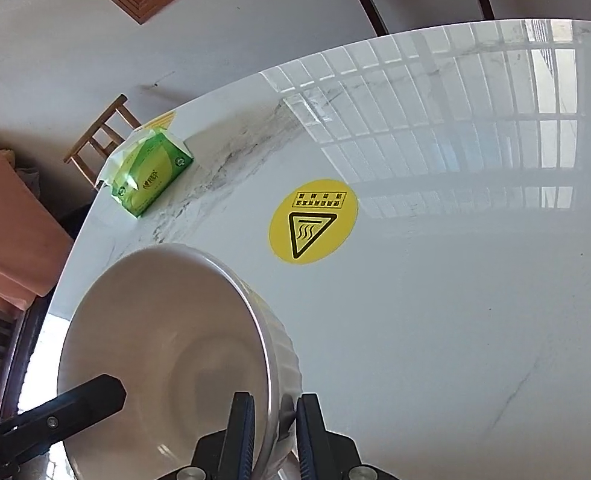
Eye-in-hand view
(1) So how far away from us is the point at [29, 70] in this picture?
Solution: Maybe 123.9 cm.
(2) So how far away from us is the point at [266, 258] in this picture?
Solution: Maybe 36.3 cm.
(3) So how far away from us is the point at [336, 341] in this picture?
Solution: Maybe 27.8 cm.
(4) So how far away from us is the point at [12, 405] in this picture?
Solution: Maybe 167.6 cm.
(5) So how far away from us is the point at [480, 397] in this picture?
Solution: Maybe 20.3 cm.
(6) So how far away from us is the point at [347, 273] in this picture?
Solution: Maybe 30.7 cm.
